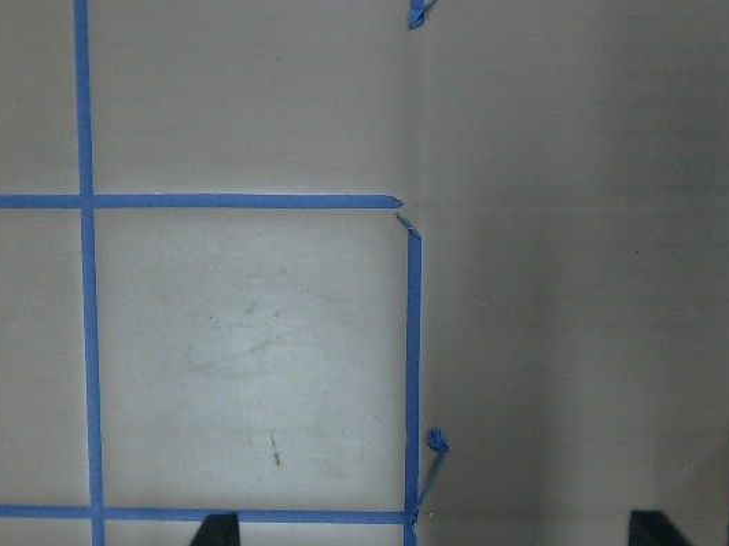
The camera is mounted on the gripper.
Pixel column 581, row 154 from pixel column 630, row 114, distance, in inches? Close to 1.7 in.
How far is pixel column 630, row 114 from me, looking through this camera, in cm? The depth is 45.0 cm.
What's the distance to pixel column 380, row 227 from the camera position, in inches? Looks like 18.3 in.
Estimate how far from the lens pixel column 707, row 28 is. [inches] Maybe 17.4 in.
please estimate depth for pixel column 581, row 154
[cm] Close to 45.4 cm.
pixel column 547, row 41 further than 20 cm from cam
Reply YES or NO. YES.
